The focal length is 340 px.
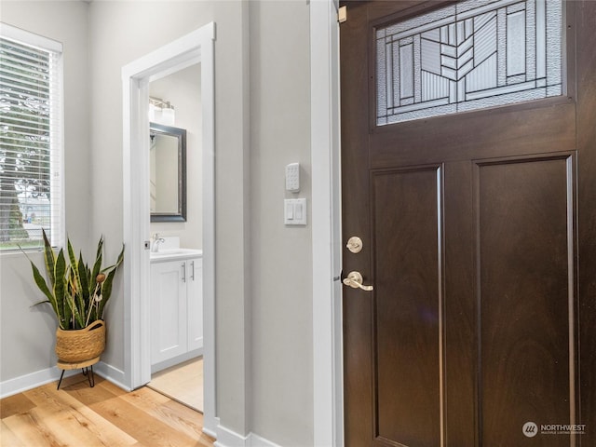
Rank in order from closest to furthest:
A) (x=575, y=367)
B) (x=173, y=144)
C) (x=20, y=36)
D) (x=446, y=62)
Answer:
1. (x=575, y=367)
2. (x=446, y=62)
3. (x=20, y=36)
4. (x=173, y=144)

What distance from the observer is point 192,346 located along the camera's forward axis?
9.23 ft

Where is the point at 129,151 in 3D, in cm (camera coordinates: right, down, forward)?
(-113, -49, 232)

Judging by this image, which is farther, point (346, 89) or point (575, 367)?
point (346, 89)

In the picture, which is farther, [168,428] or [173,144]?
[173,144]

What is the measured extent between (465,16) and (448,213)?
0.70 meters

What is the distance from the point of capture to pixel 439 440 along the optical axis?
1.27 meters

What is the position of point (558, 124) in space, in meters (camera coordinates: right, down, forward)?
(0.79, -0.30, 1.05)

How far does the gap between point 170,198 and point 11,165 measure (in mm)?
1120

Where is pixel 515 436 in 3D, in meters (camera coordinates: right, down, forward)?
(0.72, 0.71, 1.14)

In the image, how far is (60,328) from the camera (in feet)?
7.70

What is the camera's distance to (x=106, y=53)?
251cm

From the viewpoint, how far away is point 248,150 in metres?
1.69

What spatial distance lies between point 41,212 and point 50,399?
4.11ft

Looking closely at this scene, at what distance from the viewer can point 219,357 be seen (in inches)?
70.2

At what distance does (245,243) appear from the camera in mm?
1681

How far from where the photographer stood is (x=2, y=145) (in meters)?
2.27

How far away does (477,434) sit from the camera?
1198mm

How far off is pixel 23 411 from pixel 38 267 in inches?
35.7

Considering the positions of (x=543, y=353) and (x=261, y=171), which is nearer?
(x=543, y=353)

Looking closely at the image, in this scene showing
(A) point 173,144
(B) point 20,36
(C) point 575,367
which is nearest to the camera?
(C) point 575,367

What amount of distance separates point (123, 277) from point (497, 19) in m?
2.49

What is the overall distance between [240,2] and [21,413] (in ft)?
8.55
